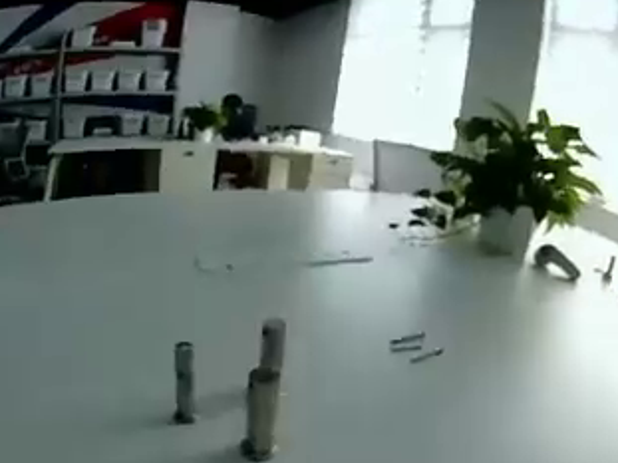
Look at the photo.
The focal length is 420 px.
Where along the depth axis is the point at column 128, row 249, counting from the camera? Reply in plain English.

I'd say 63 centimetres.

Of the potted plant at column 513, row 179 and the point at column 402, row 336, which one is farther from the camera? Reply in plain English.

Farther: the potted plant at column 513, row 179

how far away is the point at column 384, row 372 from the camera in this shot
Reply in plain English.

38 centimetres.

